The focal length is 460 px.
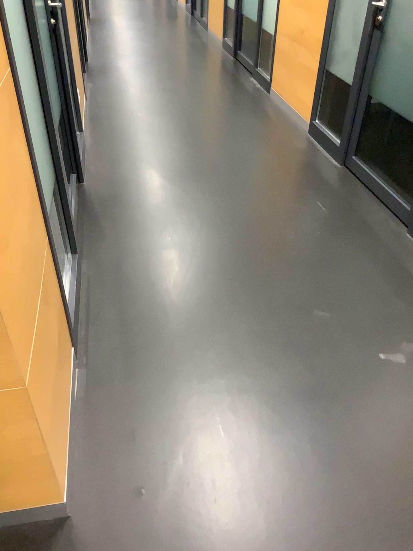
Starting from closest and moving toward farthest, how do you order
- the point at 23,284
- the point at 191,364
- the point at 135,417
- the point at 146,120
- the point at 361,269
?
the point at 23,284
the point at 135,417
the point at 191,364
the point at 361,269
the point at 146,120

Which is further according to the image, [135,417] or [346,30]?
[346,30]

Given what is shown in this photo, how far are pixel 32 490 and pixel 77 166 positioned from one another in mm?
2404

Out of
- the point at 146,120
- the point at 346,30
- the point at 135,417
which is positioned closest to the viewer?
the point at 135,417

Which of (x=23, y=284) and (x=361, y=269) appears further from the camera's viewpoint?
(x=361, y=269)

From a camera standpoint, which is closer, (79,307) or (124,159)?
(79,307)

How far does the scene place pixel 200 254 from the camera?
7.81ft

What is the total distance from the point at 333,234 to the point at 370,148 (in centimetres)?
135

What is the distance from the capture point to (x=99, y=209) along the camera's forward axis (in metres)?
2.72

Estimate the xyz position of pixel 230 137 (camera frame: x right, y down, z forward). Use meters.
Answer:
(0.20, -1.06, 3.67)

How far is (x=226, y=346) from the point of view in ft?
6.11

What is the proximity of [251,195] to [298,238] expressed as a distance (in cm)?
53

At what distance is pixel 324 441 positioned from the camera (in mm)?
1520

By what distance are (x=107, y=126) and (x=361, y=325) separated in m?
2.80

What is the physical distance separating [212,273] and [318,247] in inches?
24.2

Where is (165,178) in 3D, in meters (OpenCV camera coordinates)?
(-0.27, -0.61, 3.05)

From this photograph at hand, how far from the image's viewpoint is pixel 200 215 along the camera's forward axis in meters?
2.68

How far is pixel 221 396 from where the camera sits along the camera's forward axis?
1.66 m

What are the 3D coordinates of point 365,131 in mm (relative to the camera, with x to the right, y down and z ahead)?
(1319, -1139, 3770)

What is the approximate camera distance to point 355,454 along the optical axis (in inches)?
58.4

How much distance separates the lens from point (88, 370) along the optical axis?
5.76 feet

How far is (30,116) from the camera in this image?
1.58m

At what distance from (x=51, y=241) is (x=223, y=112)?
308 cm
